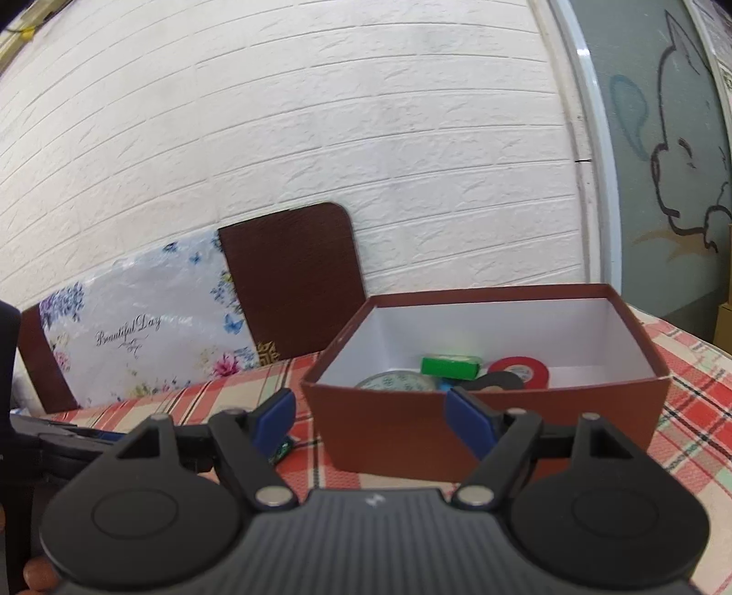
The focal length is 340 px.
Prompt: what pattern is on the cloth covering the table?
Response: It has a plaid check pattern in red, cream and dark lines.

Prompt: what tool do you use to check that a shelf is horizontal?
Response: A spirit level

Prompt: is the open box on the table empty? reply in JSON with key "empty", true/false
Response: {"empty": false}

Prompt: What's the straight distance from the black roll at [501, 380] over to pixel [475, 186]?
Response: ~36.7 cm

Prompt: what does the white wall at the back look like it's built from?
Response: It looks like painted brick or block.

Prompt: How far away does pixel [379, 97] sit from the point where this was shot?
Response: ~46.5 cm

